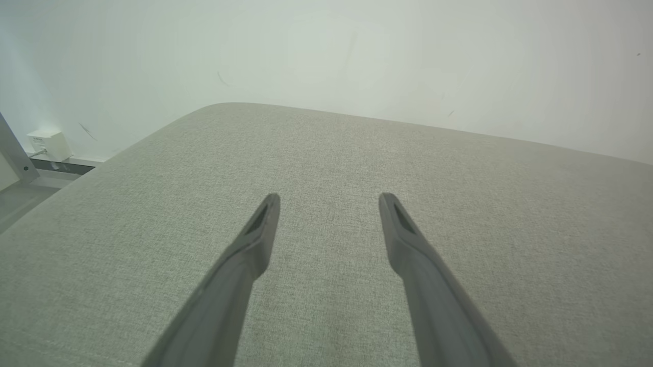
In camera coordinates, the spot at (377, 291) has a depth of 0.20 metres.
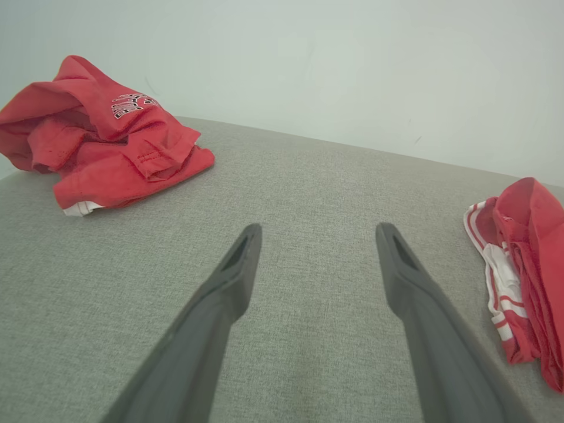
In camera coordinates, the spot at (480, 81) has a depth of 0.54 metres.
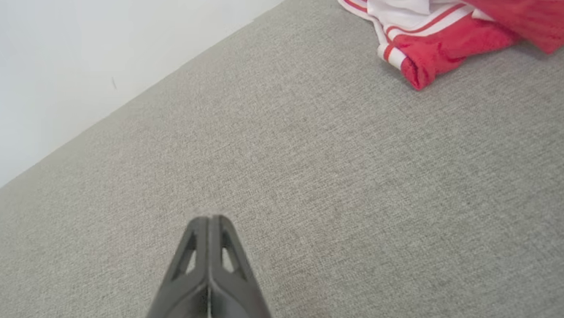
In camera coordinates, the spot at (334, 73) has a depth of 0.26 metres.
